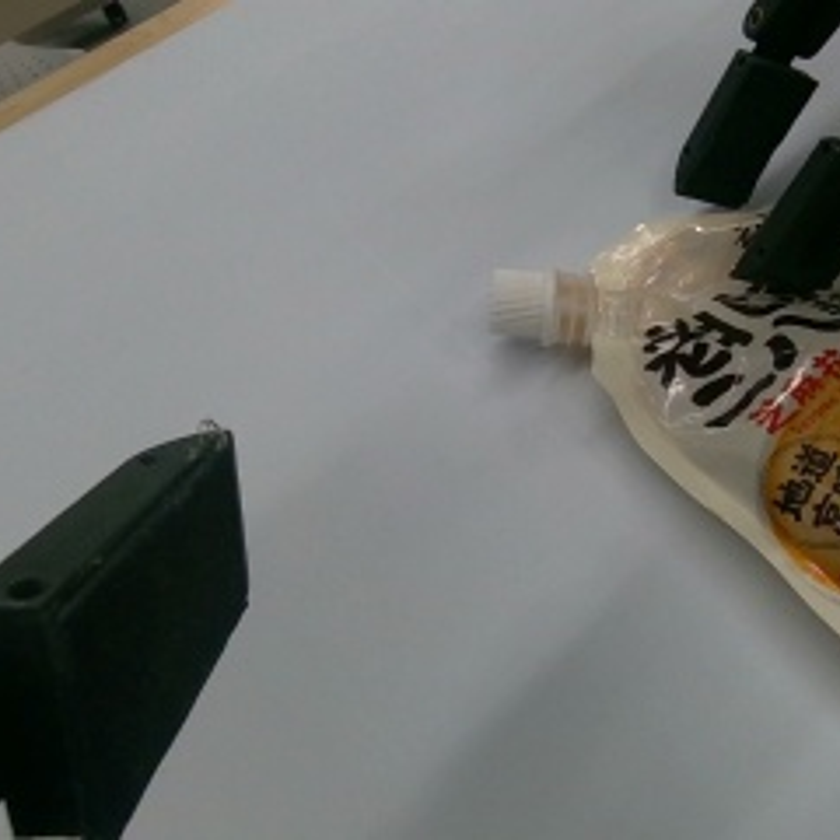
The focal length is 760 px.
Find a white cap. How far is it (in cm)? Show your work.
Position in the image: (540, 299)
Endpoints: (491, 308), (593, 308)
Size in the image = 593 - 491 = 102 px
Physical size ~ 2.6 cm
Depth = focal length * physical size / size in the image = 760 * 2.6 / 102 = 19.4 cm
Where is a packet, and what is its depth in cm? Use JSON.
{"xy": [771, 390], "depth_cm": 17.2}
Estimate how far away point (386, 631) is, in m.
0.171
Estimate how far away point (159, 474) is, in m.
0.083
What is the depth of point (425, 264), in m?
0.240
